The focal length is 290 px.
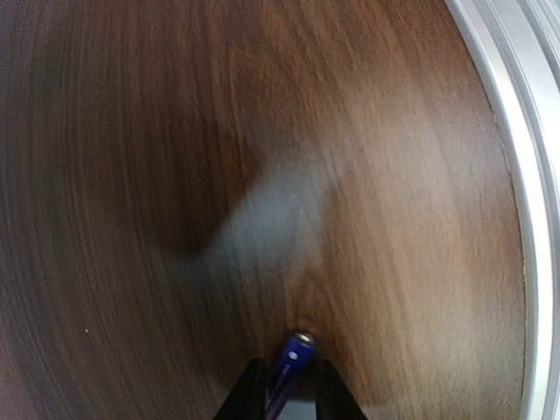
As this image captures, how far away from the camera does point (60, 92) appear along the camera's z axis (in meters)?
0.112

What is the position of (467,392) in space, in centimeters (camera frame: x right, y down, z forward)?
(7.5, 7.2, 9.2)

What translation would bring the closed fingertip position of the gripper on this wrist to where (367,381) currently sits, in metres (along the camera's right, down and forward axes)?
(0.029, 0.009, 0.004)

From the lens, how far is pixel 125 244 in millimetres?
107

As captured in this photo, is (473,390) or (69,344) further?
(69,344)

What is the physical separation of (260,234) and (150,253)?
4.5 centimetres

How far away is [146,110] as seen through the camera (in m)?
0.106

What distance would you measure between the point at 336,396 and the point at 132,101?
5.13 inches

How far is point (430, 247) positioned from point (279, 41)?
0.095m

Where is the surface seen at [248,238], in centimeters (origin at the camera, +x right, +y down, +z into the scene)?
(-1.3, 0.7, 10.1)

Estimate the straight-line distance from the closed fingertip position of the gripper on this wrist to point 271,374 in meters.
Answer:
0.009

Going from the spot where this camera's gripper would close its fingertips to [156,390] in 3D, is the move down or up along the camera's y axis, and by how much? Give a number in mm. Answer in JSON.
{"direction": "down", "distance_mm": 23}

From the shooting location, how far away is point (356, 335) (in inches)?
3.84

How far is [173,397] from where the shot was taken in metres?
0.106

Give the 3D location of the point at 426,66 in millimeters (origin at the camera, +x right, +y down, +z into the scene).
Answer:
(53, -58, 94)

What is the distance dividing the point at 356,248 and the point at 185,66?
0.097 m

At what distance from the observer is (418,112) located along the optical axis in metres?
0.095

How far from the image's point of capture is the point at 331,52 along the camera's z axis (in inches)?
3.85

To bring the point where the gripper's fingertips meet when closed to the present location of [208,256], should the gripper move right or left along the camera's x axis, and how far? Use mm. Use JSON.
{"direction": "left", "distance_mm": 29}

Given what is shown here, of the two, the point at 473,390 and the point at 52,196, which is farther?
the point at 52,196

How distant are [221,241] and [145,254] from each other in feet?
0.108

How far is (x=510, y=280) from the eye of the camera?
3.57 inches

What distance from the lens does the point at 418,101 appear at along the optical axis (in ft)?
0.311

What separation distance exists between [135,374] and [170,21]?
15.9cm
